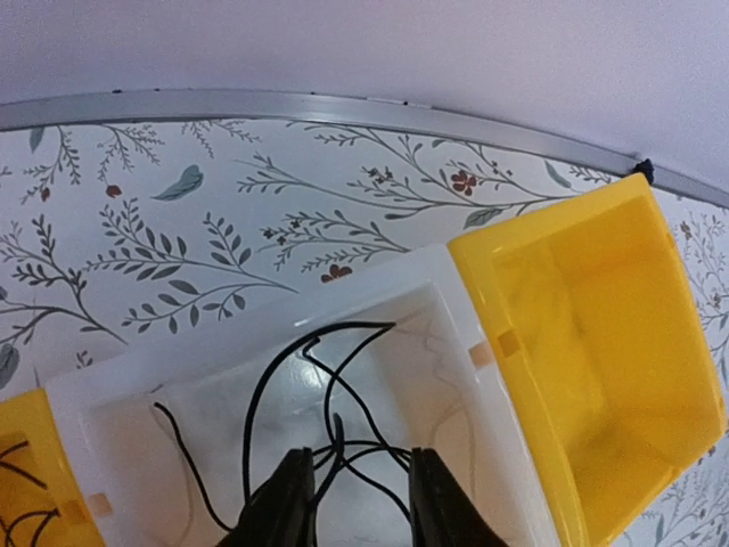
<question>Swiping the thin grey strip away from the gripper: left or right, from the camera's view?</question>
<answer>left</answer>
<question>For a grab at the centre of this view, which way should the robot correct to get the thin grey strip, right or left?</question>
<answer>left</answer>
